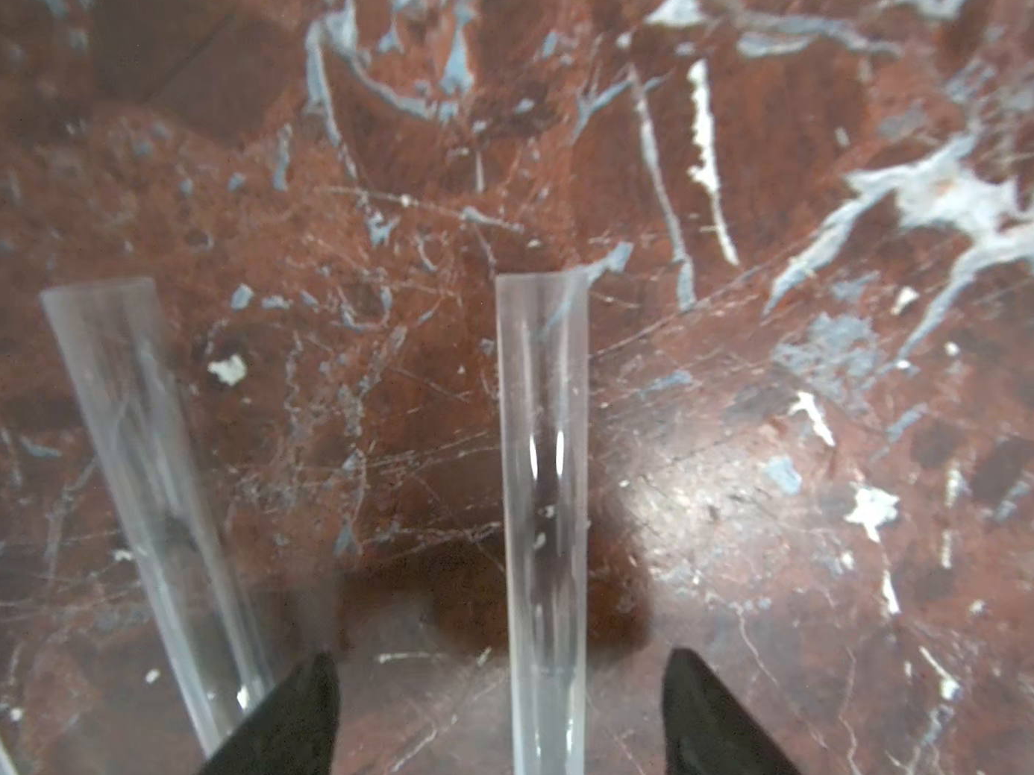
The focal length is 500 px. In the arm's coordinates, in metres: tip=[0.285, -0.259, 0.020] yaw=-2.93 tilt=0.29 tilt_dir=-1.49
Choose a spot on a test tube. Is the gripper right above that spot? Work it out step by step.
Test tube: pixel (541, 300)
Where the gripper would land: (495, 644)
Offset right in the image ≈ 0.009 m
Offset up in the image ≈ 0.066 m
Image right, in the arm's axes = (cos(yaw), sin(yaw)) = (cos(-2.93), sin(-2.93)) = (-0.978, -0.210)
Image up, in the arm's axes = (-sin(yaw), cos(yaw)) = (0.210, -0.978)
Move = offset right × image right + offset up × image up = 0.009 × (-0.978, -0.210) + 0.066 × (0.210, -0.978) = (0.005, -0.066) m
Goal = tip + move = (0.285, -0.259) + (0.005, -0.066) = (0.290, -0.325) m
Distance to move = √(0.005² + (-0.066)²) = 0.066 m
Lined up (within 0.02 m)? 0.066 ≥ 0.02, so no
